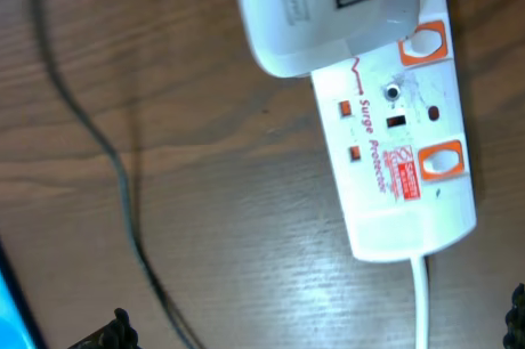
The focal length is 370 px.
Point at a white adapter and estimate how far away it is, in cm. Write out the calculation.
Location: (307, 32)
Edge pixels: (248, 38), (402, 38)
Size in the image = 402 - 248 = 154 px
True size ≈ 6.1 cm
Distance from the camera = focal length × true size / size in the image = 370 × 6.1 / 154 = 14.7 cm
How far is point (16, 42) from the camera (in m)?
0.244
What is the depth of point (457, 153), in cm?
17.4
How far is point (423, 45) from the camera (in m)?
0.161
